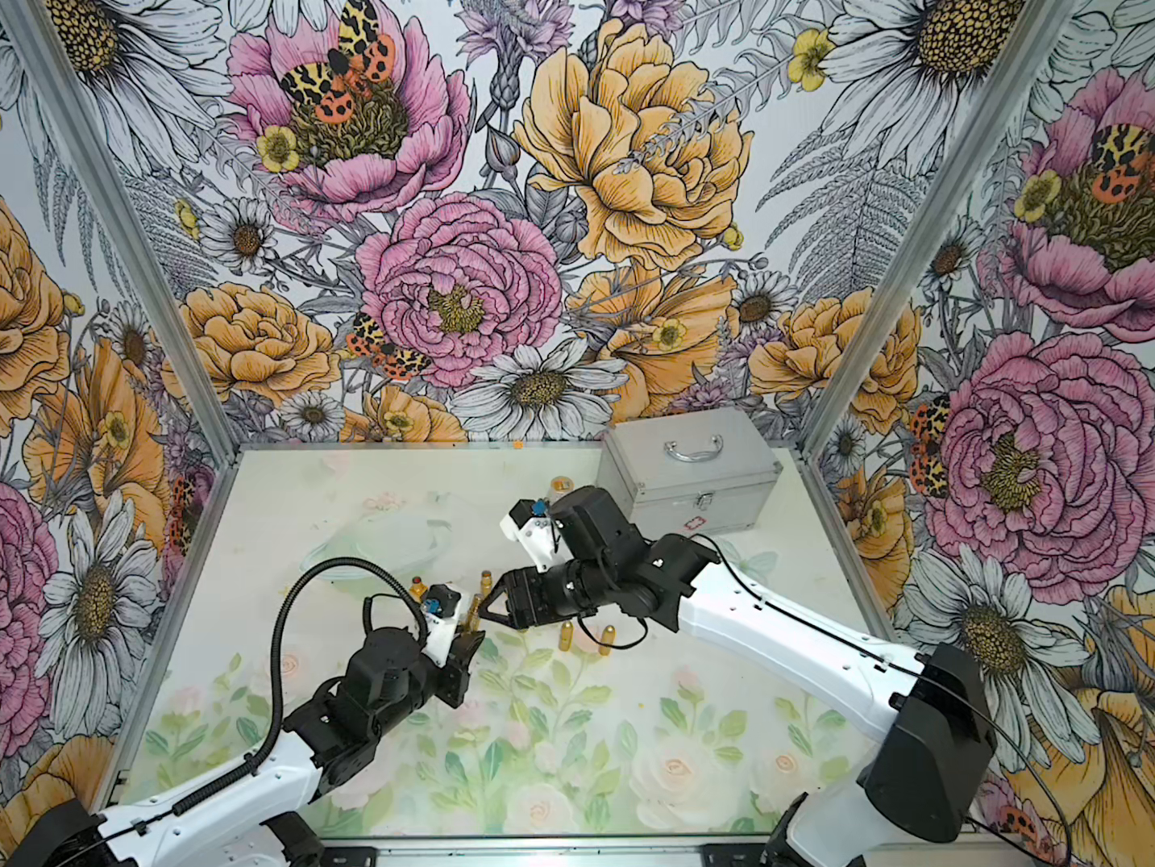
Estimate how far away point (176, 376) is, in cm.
108.9
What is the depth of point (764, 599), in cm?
52.4
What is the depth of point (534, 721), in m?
0.887
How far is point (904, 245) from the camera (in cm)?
95.4
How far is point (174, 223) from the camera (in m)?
0.928
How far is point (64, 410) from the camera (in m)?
0.803
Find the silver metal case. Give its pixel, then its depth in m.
(720, 465), 1.004 m
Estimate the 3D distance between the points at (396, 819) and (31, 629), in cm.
51.2
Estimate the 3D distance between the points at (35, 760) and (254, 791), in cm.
42.9
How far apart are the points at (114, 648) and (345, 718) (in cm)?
48.3
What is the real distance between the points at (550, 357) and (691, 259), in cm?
28.2
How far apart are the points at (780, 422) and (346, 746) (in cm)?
105.4
